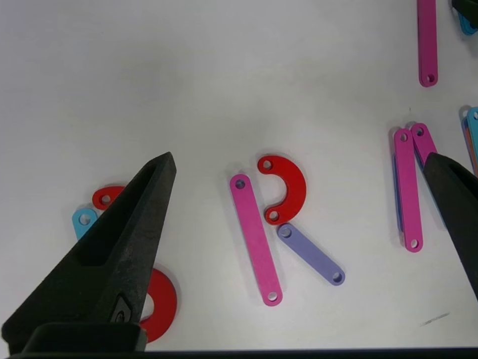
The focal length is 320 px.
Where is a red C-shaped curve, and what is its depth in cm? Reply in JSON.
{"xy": [274, 165], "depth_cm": 31.7}
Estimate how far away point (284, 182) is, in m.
0.32
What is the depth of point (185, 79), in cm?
30.8
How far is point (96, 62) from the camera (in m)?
0.29
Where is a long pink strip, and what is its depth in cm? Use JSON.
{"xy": [403, 138], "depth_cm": 33.9}
